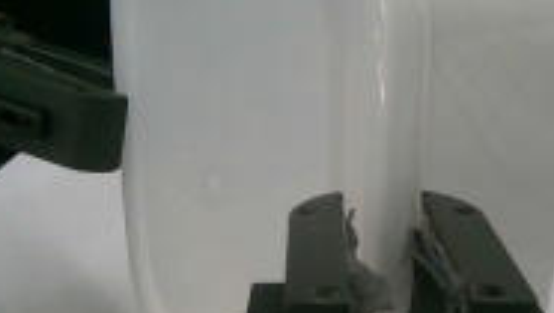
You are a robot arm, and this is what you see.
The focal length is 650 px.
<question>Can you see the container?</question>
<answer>Yes.</answer>
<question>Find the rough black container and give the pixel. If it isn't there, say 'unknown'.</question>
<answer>unknown</answer>
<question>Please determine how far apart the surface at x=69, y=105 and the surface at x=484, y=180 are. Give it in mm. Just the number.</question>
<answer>115</answer>
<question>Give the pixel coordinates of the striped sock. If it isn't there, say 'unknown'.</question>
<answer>unknown</answer>
